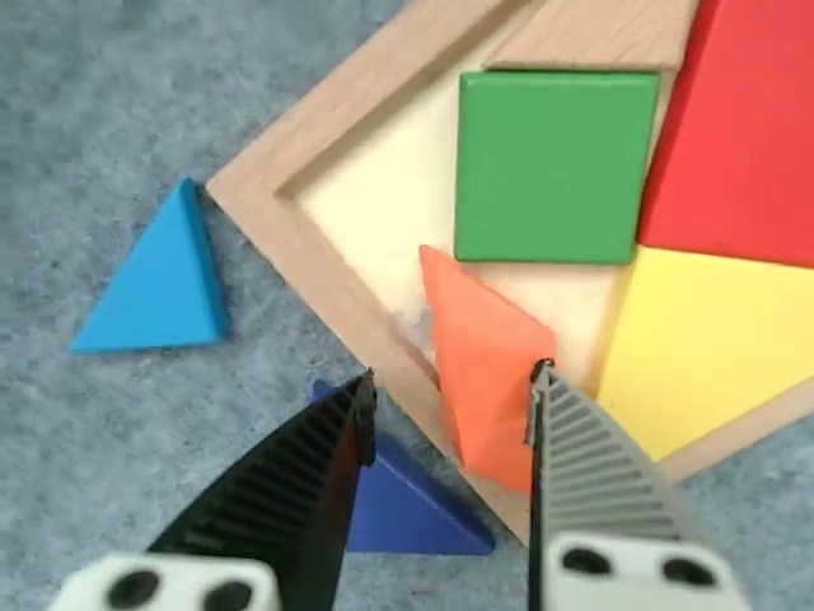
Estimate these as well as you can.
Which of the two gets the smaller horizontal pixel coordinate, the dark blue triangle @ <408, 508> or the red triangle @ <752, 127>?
the dark blue triangle
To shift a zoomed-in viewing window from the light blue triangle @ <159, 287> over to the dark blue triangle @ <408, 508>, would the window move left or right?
right
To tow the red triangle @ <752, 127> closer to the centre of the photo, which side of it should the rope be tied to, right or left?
left
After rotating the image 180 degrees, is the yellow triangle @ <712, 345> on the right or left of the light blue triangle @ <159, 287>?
left
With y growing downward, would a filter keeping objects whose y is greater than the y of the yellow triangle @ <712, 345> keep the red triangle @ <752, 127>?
no
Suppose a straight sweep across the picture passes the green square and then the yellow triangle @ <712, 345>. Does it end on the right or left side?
right
